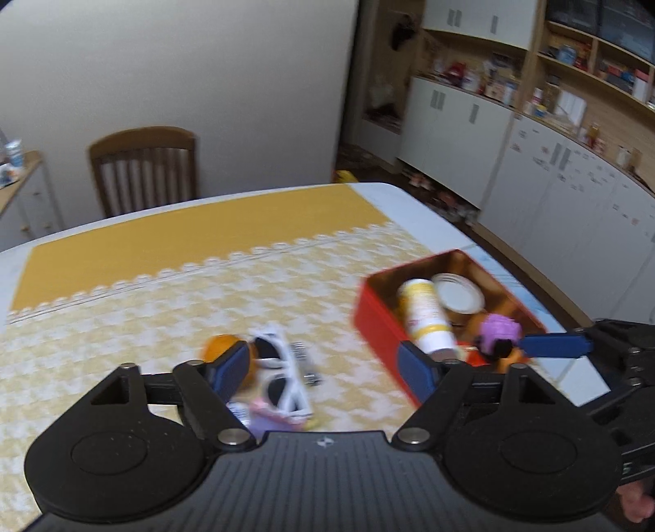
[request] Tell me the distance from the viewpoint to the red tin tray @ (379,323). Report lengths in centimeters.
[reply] approx. 31 centimeters
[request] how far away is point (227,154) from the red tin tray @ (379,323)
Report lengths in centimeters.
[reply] approx. 108 centimeters
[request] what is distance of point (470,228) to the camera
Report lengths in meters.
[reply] approx. 2.13 meters
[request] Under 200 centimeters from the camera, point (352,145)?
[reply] no
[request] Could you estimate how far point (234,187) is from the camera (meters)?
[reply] approx. 1.25 meters
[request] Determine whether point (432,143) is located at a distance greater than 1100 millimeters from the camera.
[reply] yes
